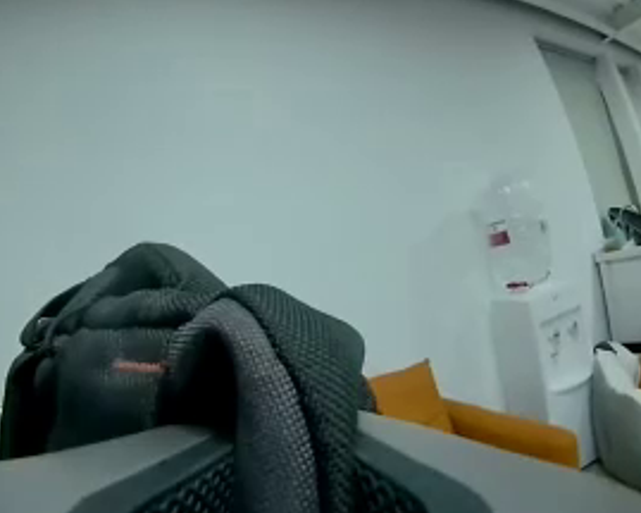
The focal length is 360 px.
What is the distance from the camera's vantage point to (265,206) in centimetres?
138.3

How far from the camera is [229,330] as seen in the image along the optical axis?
0.097m

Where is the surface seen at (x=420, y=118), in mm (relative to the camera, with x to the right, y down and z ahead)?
(522, -708, 1764)

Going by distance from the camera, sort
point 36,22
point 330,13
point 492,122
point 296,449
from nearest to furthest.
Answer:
1. point 296,449
2. point 36,22
3. point 330,13
4. point 492,122

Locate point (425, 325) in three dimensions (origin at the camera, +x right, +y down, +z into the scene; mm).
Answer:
(462, 305, 1561)

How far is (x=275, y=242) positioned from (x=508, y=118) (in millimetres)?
1723

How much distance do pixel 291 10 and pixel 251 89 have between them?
0.572 m

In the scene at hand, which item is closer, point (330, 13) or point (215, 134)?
point (215, 134)

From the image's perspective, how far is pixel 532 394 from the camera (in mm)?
1458

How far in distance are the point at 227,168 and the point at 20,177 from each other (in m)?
0.797

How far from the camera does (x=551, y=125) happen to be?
2.247 metres

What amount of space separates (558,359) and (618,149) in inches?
110.70

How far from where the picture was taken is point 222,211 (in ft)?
4.321

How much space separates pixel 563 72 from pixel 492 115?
1592mm

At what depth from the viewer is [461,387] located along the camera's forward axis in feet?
5.189

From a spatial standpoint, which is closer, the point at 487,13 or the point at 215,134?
the point at 215,134

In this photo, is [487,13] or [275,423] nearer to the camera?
[275,423]

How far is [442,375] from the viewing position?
1.554m

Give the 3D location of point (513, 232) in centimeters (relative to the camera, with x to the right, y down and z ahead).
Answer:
(83.7, -9.8, 147.6)

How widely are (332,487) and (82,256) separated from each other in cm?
132.7

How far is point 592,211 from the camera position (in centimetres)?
226.5

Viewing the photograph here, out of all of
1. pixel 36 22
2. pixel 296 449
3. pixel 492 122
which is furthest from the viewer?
pixel 492 122

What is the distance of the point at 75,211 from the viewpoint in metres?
1.125
